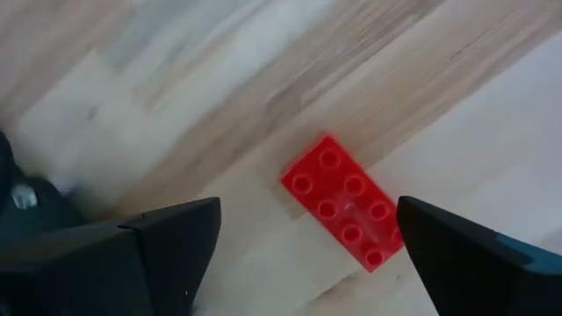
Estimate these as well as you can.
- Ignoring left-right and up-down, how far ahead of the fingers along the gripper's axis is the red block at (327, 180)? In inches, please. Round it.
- 1 inch
